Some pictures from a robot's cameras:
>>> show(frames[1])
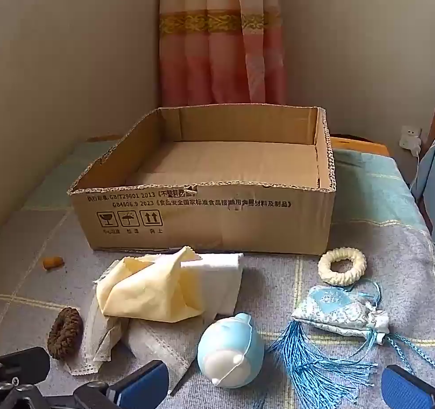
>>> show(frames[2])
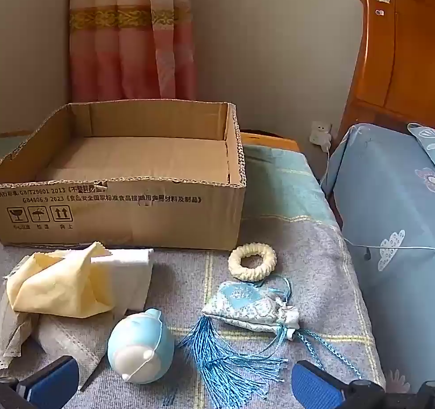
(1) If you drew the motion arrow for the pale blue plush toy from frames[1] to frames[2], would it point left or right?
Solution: Left.
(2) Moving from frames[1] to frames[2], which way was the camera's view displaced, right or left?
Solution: Right.
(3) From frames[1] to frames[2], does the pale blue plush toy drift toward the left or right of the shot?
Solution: Left.
